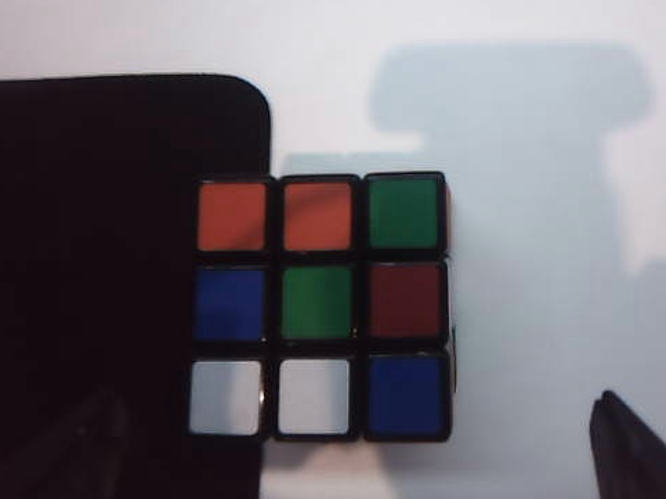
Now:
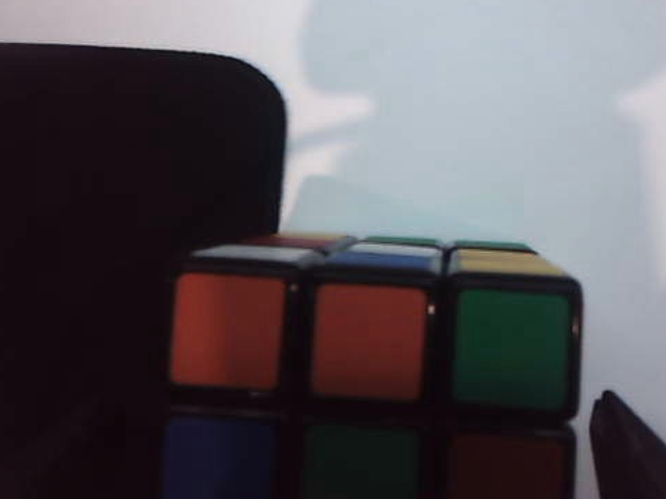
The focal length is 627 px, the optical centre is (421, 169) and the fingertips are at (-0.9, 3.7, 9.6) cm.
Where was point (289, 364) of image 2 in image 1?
[269, 234]
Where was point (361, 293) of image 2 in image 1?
[311, 188]
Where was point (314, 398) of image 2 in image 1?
[285, 254]
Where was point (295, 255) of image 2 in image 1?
[273, 175]
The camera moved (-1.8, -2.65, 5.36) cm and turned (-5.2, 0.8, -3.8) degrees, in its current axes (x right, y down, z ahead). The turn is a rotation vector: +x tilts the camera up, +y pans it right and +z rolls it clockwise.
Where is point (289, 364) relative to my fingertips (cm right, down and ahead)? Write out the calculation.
In image 1: (269, 234)
Lens distortion: small
Corrected for the turn = (269, 234) rotated by (5.2, -0.8, 3.8) degrees = (258, 167)
Shift in y = 167 - 364 = -197 px
Pixels from centre = 167 - 169 = -2 px
Depth = (focal length * move down - pixels from centre * move ahead) / shift = (627 * (-2.65) - (-2) * 5.36) / (-197) = (-1661.55 - (-10.72)) / (-197) = -1650.83 / (-197) = 8.4 cm
Right of the camera = (x - centre x) * depth / focal length = (289 - 421) * 8.4 / 627 = -1.8 cm
Down from the camera = (y - centre y) * depth / focal length = (364 - 169) * 8.4 / 627 = 2.6 cm
From the fingertips = (right, down, depth) - fingertips = (-1.8, 2.6, 8.4) - (-0.9, 3.7, 9.6) = (-0.9, -1.1, -1.2) cm
Between the fingers? maybe
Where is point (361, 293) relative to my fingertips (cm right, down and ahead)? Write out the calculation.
In image 1: (311, 188)
Lens distortion: small
Corrected for the turn = (311, 188) rotated by (5.2, -0.8, 3.8) degrees = (303, 123)
Shift in y = 123 - 293 = -170 px
Pixels from centre = 123 - 169 = -46 px
Depth = (focal length * move down - pixels from centre * move ahead) / shift = (627 * (-2.65) - (-46) * 5.36) / (-170) = (-1661.55 - (-246.56)) / (-170) = -1414.99 / (-170) = 8.3 cm
Right of the camera = (x - centre x) * depth / focal length = (361 - 421) * 8.3 / 627 = -0.8 cm
Down from the camera = (y - centre y) * depth / focal length = (293 - 169) * 8.3 / 627 = 1.6 cm
From the fingertips = (right, down, depth) - fingertips = (-0.8, 1.6, 8.3) - (-0.9, 3.7, 9.6) = (0.1, -2.1, -1.3) cm
Between the fingers? no
